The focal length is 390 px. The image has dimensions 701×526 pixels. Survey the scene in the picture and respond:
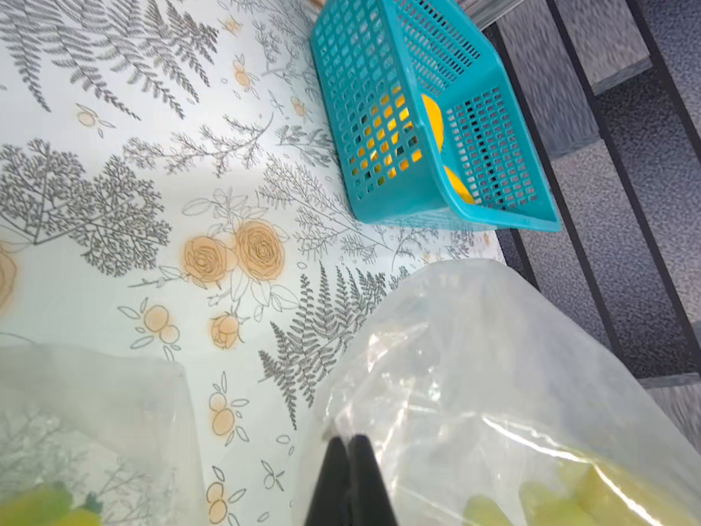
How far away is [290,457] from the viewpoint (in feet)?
0.764

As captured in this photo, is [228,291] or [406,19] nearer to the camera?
[228,291]

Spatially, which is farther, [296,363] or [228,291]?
[296,363]

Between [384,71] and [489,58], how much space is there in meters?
0.322

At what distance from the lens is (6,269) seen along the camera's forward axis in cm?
15.4

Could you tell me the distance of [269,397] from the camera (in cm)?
23.3

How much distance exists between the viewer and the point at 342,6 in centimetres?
32.2

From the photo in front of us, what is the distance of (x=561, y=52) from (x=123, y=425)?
752 mm

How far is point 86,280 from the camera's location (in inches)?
6.89

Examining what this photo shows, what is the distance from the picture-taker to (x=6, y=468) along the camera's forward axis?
141 millimetres

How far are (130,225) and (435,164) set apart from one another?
0.183 m

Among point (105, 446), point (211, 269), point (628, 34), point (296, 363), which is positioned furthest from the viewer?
point (628, 34)

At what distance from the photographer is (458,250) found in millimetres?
506

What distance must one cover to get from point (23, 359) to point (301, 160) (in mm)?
218

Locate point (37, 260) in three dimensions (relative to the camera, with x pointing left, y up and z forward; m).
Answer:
(0.133, 0.001, 0.163)

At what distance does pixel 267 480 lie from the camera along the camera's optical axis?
21.8cm

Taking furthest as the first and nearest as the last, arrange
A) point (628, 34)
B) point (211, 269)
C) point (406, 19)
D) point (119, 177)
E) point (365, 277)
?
point (628, 34)
point (406, 19)
point (365, 277)
point (211, 269)
point (119, 177)

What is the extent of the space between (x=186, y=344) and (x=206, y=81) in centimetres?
16.8

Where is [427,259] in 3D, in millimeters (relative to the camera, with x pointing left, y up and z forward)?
(-85, 5, 432)

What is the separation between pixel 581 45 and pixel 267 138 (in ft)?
1.939

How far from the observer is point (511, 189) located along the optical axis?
1.767 ft

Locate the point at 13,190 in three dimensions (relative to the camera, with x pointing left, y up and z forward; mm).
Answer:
(145, 29, 162)

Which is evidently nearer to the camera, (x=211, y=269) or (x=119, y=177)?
(x=119, y=177)
